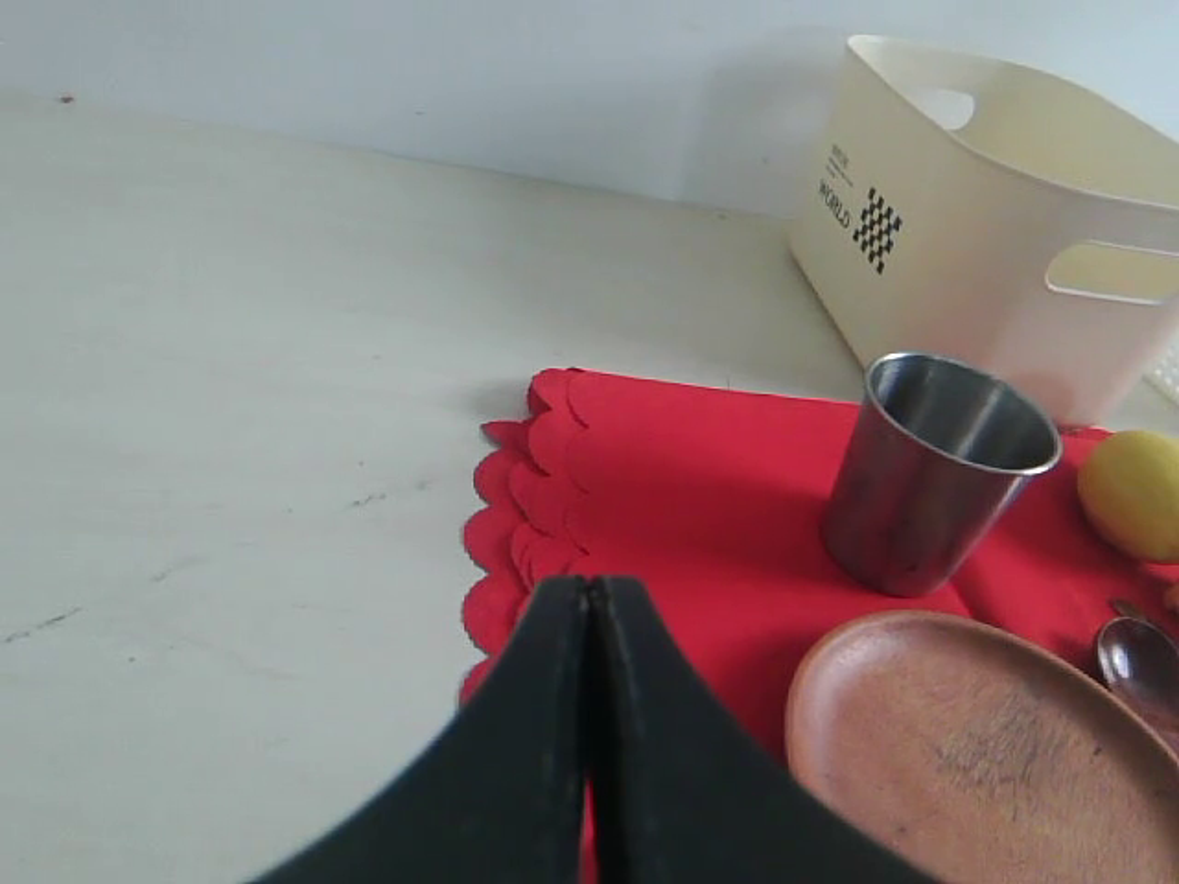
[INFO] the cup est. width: 6.5 cm
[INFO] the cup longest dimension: 9.8 cm
